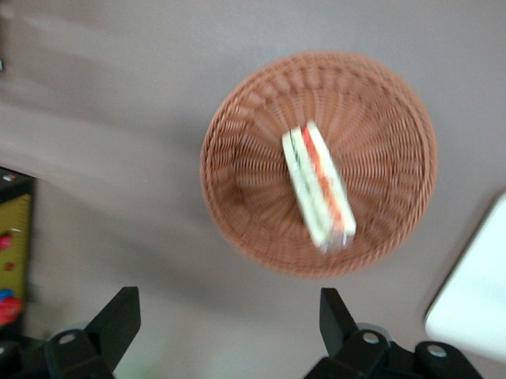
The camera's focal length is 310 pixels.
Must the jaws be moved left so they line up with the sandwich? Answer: No
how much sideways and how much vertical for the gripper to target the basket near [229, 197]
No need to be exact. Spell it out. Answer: Left by one inch; up by zero inches
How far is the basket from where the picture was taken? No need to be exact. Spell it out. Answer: Seventeen inches
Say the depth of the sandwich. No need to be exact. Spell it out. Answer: Fourteen inches
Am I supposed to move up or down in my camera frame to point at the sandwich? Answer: Up
